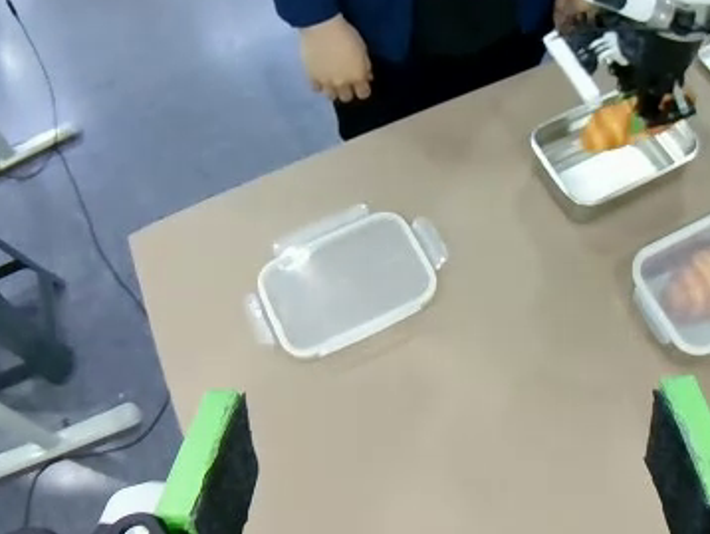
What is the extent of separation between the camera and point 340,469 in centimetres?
71.9

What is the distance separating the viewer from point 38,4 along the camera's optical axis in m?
2.582

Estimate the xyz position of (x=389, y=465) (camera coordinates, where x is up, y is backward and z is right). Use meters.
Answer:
(-0.201, -0.713, 0.032)

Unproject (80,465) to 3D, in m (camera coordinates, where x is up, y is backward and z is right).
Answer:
(-0.506, -1.702, -0.703)

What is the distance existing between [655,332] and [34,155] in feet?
6.737

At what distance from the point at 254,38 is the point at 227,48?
3.83 inches

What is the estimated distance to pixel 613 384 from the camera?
28.01 inches

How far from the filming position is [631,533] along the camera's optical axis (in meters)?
0.638

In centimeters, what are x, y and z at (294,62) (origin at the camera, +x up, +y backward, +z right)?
(63.4, -219.1, -19.9)

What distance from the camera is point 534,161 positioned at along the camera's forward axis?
2.788 ft

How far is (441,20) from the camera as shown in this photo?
0.879 m

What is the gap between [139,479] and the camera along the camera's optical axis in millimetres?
1662

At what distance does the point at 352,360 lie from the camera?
0.770m

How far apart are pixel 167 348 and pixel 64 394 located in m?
1.163

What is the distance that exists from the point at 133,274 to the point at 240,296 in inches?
47.17

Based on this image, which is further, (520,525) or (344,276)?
(344,276)

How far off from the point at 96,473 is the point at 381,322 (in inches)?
48.22

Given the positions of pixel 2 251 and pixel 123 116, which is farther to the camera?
pixel 123 116

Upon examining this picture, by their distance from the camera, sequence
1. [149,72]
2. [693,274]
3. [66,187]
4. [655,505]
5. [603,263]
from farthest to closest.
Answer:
[149,72] → [66,187] → [603,263] → [693,274] → [655,505]

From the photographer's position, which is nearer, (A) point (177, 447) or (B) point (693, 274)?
(B) point (693, 274)

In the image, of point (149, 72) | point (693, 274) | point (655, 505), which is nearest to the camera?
point (655, 505)

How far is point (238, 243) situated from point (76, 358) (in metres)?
1.190

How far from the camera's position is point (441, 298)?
0.787 m
